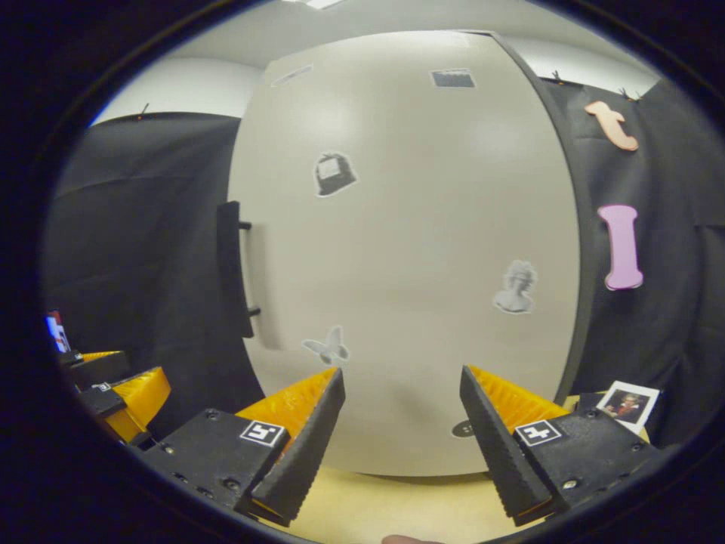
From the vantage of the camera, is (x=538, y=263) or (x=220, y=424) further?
(x=538, y=263)

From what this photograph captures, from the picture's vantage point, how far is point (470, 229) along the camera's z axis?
196 mm

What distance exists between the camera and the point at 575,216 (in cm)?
16.1

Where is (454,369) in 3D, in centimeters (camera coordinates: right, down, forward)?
(9.1, 11.0, 21.9)

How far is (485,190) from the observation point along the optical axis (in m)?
0.19

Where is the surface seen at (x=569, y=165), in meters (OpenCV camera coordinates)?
(0.186, -0.122, 0.152)

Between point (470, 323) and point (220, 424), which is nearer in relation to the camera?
point (220, 424)

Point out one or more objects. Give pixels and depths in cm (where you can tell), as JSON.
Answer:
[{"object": "beige cabinet door", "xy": [413, 249], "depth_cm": 21.3}, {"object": "photo card", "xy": [627, 403]}]

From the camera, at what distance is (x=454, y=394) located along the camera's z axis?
225mm

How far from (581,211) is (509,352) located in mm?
173

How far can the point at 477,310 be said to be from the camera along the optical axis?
0.671 feet

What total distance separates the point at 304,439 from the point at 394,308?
0.538 ft

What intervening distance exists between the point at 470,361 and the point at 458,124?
0.861ft

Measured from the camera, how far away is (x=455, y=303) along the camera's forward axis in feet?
0.69

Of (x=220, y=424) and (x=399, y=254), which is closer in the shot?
(x=220, y=424)

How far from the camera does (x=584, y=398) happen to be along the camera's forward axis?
0.37 metres

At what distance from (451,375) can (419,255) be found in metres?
0.14

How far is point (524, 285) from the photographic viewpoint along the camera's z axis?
0.19 m
